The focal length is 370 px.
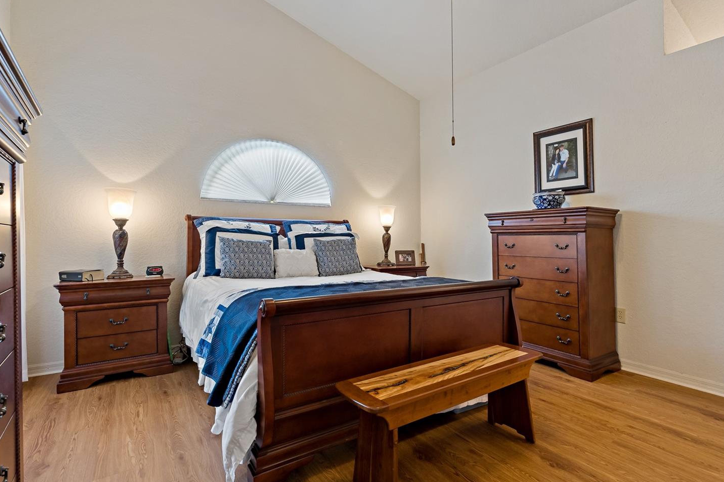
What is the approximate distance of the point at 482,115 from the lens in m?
3.89

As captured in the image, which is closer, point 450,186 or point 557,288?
point 557,288

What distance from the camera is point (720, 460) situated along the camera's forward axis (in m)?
1.55

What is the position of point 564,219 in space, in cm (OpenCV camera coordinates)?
(147, -16, 262)

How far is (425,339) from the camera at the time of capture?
6.09ft

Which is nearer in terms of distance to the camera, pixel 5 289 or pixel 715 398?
pixel 5 289

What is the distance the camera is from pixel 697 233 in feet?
7.77

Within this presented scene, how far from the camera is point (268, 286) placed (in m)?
2.25

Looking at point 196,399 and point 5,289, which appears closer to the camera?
point 5,289

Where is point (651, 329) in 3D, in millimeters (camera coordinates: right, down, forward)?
(2091, 642, 2578)

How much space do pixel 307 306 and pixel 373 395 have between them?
1.39 feet

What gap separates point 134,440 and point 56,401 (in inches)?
35.5

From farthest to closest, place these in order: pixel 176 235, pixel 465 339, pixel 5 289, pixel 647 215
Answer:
pixel 176 235, pixel 647 215, pixel 465 339, pixel 5 289

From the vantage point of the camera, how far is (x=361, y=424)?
1.45m

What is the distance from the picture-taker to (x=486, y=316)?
209 centimetres

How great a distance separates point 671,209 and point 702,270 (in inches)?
17.6

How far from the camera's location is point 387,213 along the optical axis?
4.15 m

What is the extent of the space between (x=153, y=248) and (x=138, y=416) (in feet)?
4.89

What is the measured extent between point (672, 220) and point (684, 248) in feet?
0.67

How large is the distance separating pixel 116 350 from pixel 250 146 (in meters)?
2.05

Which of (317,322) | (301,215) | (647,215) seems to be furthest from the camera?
(301,215)

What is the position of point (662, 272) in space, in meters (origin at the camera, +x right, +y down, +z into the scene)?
(2.13, 0.23, 2.54)

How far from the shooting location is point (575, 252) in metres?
2.58
